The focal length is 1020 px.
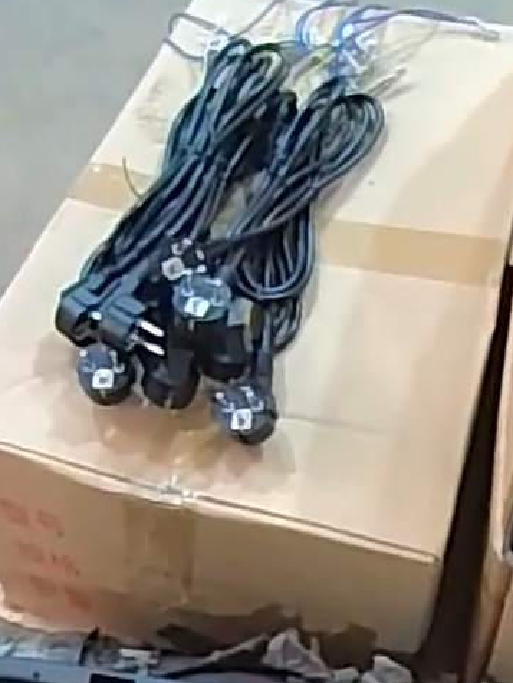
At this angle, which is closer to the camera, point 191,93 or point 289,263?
point 289,263

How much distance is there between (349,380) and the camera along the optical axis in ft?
2.256

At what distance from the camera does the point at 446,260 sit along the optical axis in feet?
2.432

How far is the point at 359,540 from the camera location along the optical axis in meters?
0.596

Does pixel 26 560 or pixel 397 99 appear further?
pixel 397 99

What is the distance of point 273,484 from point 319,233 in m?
0.229

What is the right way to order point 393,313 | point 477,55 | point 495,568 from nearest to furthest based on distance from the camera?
point 495,568 → point 393,313 → point 477,55

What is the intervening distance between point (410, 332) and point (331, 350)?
56 mm

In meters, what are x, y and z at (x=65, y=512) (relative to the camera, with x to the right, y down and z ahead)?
(-0.127, 0.113, 0.684)

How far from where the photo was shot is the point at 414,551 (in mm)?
589

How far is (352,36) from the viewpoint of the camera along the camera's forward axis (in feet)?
2.879

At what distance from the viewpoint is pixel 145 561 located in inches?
27.48

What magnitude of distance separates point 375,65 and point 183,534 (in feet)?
1.501

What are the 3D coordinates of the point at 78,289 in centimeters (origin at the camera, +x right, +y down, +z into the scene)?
(-12.1, -3.6, 68.7)

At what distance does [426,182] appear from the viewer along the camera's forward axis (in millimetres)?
795

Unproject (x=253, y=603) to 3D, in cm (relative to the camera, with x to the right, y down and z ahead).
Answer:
(-0.2, 17.3, 69.5)

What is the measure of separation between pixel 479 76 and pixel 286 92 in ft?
0.573

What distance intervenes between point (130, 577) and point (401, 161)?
0.382 meters

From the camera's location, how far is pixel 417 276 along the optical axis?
0.740m

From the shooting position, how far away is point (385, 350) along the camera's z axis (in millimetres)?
700

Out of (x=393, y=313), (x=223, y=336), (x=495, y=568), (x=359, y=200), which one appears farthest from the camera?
(x=359, y=200)

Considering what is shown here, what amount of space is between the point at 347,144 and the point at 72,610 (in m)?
0.431

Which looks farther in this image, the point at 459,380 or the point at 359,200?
the point at 359,200
